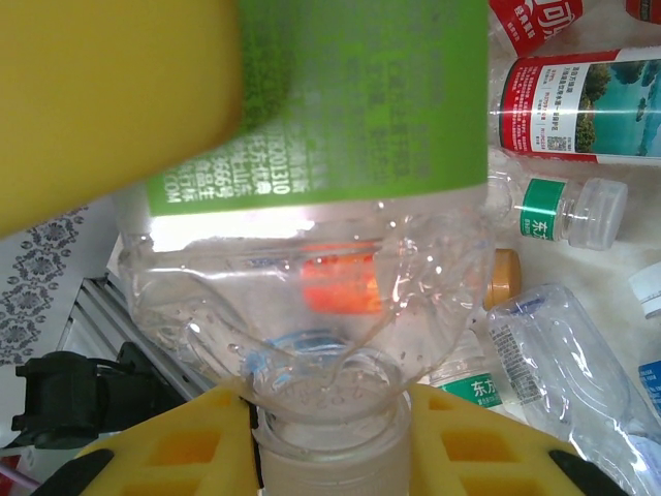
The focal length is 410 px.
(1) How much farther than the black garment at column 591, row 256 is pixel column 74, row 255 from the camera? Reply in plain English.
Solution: I don't see any black garment in this image.
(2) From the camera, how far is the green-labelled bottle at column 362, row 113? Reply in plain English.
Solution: The z-distance from the camera to the green-labelled bottle at column 362, row 113 is 2.0 inches.
